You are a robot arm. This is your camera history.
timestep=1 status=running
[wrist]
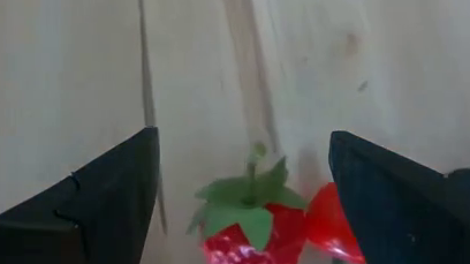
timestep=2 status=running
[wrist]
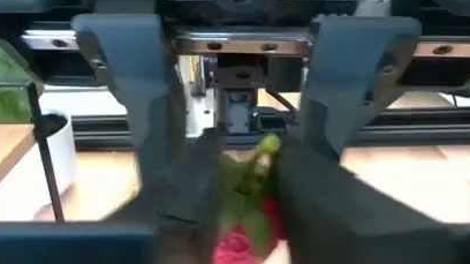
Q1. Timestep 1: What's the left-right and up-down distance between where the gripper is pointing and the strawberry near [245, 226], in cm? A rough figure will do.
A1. 0 centimetres left / 1 centimetre down

